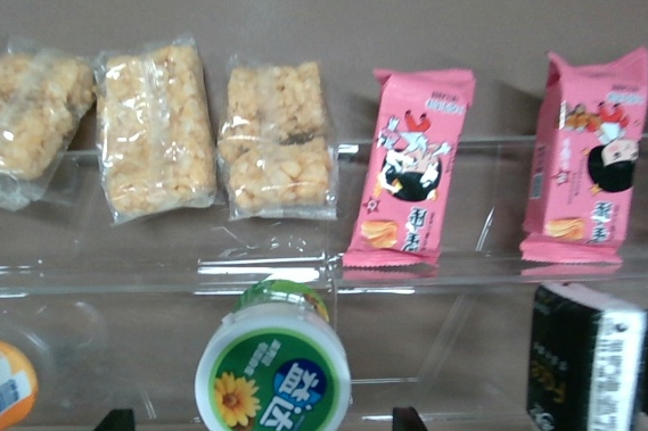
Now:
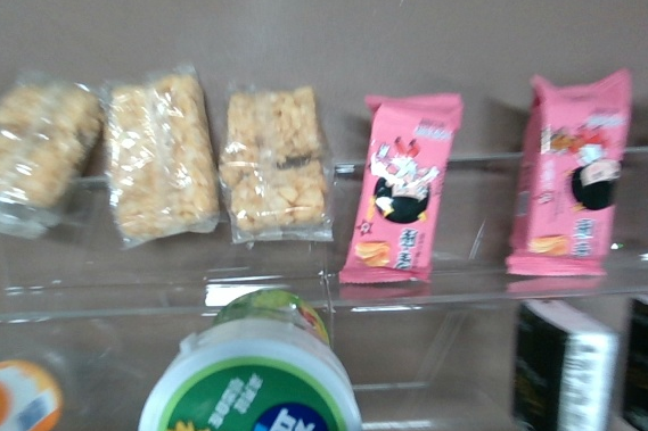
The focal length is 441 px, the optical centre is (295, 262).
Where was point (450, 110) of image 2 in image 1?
[462, 84]
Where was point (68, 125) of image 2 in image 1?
[58, 93]
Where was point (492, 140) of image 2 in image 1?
[503, 124]
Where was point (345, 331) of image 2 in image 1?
[348, 320]
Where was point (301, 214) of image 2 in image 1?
[304, 190]
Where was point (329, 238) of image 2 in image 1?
[333, 217]
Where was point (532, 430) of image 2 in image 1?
[550, 419]
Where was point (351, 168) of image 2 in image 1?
[355, 148]
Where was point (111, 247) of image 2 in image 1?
[98, 225]
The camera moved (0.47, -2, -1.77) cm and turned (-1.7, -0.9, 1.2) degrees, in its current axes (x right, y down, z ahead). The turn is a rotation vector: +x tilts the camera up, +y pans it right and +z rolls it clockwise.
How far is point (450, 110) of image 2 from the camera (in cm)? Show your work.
Match in image 1: (462, 84)
Lens distortion: small
Without the rotation = (462, 84) rotated by (1.7, 0.9, -1.2) degrees = (468, 64)
Shift in y = 64 - 110 = -46 px
Pixels from centre = 64 - 262 = -198 px
Depth = (focal length × move down - pixels from centre × move ahead) / shift = (441 × (-2) - (-198) × (-1.77)) / (-46) = (-882 - 350.46) / (-46) = -1232.46 / (-46) = 26.8 cm
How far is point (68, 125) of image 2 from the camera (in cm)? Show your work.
Match in image 1: (58, 93)
Lens distortion: small
Without the rotation = (58, 93) rotated by (1.7, 0.9, -1.2) degrees = (61, 84)
Shift in y = 84 - 125 = -41 px
Pixels from centre = 84 - 262 = -178 px
Depth = (focal length × move down - pixels from centre × move ahead) / shift = (441 × (-2) - (-178) × (-1.77)) / (-41) = (-882 - 315.06) / (-41) = -1197.06 / (-41) = 29.2 cm
